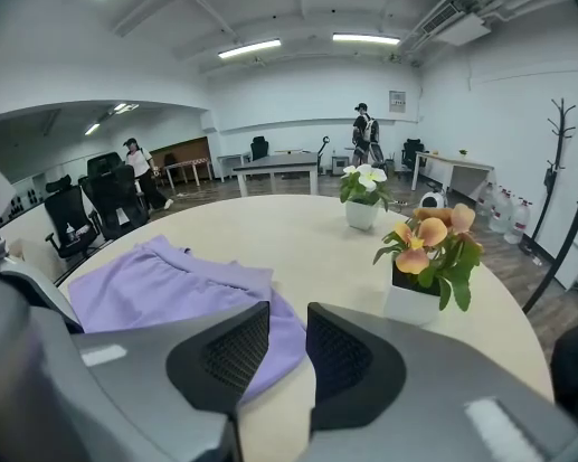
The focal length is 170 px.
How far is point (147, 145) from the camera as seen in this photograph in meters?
4.61

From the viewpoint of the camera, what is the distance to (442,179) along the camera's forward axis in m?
2.87

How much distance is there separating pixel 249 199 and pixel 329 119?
4284mm

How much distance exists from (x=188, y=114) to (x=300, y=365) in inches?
240.00

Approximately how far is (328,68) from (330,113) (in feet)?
3.77

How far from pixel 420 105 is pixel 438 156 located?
235.6 centimetres

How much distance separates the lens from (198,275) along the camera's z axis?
0.777 ft

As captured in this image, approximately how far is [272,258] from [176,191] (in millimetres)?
5147

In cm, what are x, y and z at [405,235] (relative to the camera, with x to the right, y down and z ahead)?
(11.4, 0.6, 14.8)

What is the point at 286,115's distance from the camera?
383.0 centimetres

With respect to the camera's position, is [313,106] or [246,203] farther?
[313,106]

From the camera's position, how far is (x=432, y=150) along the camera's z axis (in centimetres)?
298.6

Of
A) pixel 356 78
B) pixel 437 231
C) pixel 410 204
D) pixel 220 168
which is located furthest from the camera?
pixel 220 168

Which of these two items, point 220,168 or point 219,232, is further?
point 220,168

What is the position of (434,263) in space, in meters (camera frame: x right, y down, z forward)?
(0.130, 0.031, 0.124)

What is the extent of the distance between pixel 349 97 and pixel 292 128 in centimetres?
165.4

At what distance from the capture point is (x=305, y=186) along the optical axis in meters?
3.53

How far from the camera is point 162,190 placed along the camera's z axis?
15.355 ft

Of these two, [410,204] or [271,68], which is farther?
[271,68]

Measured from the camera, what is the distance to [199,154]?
15.397ft

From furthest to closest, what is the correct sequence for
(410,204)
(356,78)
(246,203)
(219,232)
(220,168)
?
(220,168) → (356,78) → (410,204) → (246,203) → (219,232)

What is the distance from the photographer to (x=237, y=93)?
143.61 inches

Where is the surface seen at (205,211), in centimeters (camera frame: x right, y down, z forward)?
(-29.9, -6.5, 56.5)
